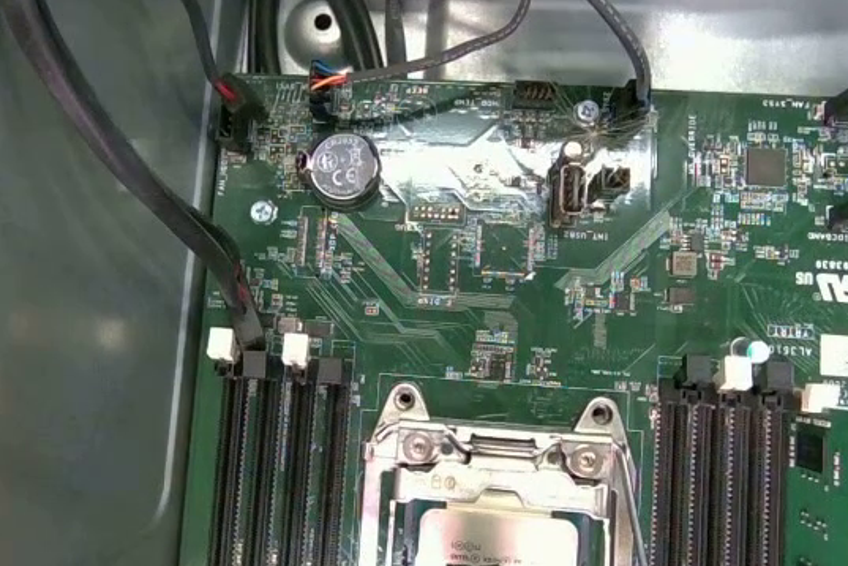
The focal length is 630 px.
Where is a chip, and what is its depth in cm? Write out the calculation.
Location: (765, 162)
Endpoints: (746, 167), (785, 167)
Size in pixels = 785 - 746 = 39 px
True size ≈ 1.1 cm
Distance from the camera = focal length · true size / size in pixels = 630 · 1.1 / 39 = 17.8 cm
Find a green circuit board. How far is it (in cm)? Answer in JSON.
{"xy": [446, 286], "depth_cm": 18.4}
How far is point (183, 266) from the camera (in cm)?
18.0
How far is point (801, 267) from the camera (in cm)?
17.7
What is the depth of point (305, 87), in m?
0.193
